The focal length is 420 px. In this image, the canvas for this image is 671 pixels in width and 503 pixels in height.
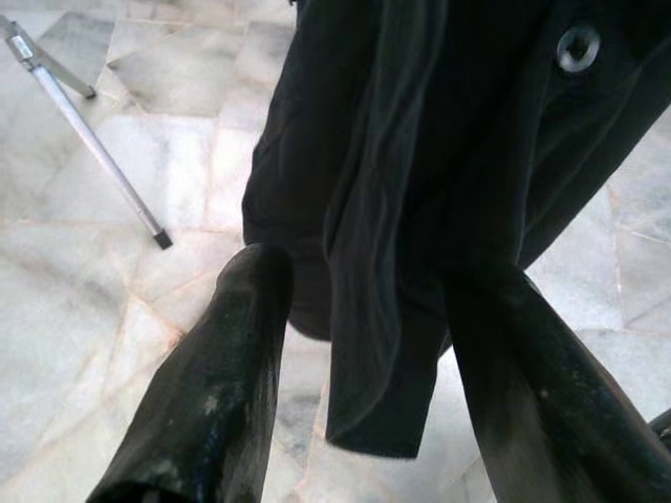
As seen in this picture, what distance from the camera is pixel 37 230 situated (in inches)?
32.18

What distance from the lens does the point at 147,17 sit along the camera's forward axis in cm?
106.8

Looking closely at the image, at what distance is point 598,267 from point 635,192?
20.6 centimetres

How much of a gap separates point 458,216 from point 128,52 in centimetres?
116.3

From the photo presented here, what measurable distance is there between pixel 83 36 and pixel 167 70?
0.857 feet

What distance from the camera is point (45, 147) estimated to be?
892 millimetres

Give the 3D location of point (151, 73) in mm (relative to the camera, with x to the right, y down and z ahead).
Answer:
(-440, -433, 986)

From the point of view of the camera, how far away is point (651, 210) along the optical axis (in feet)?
2.797

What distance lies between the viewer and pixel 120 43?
1027 millimetres

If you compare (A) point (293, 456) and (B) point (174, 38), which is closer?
(A) point (293, 456)

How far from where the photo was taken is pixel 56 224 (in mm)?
822

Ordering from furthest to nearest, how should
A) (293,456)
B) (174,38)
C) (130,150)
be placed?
(174,38) → (130,150) → (293,456)

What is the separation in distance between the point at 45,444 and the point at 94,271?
0.295m

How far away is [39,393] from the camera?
70.0 centimetres

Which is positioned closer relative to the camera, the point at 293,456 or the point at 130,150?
the point at 293,456

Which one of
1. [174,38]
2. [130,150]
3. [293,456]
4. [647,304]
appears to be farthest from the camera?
[174,38]

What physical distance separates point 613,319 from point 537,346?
0.854 m

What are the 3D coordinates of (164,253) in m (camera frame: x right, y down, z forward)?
(-0.330, -0.007, 0.799)

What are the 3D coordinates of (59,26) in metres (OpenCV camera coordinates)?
(-0.703, -0.583, 1.052)

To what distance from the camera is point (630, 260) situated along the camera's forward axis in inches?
31.94

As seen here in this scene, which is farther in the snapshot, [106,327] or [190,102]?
[190,102]

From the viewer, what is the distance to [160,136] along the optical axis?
0.909 metres

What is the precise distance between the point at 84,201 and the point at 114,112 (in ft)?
0.765
